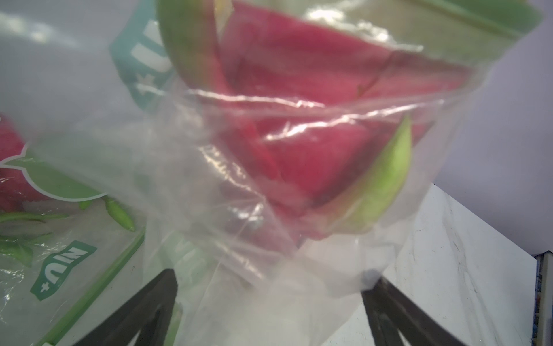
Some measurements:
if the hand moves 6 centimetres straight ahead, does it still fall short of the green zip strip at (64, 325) No
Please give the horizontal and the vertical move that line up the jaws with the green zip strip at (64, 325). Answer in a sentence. Slide 18.7 centimetres left and 10.6 centimetres down.
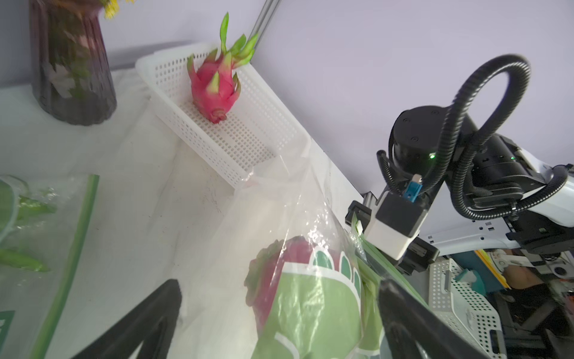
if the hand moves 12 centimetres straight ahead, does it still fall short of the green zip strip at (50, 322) No
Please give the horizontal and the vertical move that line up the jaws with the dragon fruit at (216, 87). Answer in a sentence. Slide 14.5 centimetres left and 5.3 centimetres up.
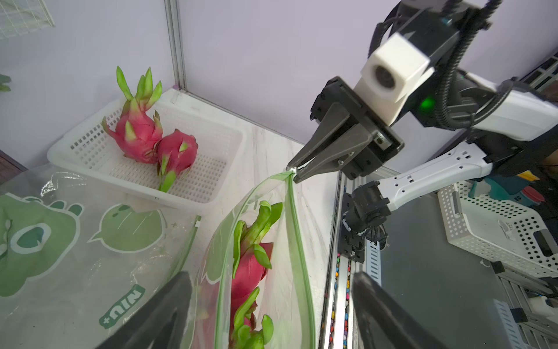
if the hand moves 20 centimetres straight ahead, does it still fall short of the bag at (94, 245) No
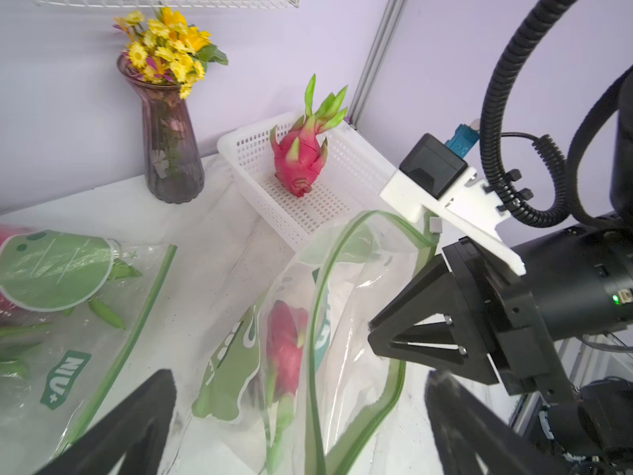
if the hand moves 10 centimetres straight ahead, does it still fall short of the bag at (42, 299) Yes
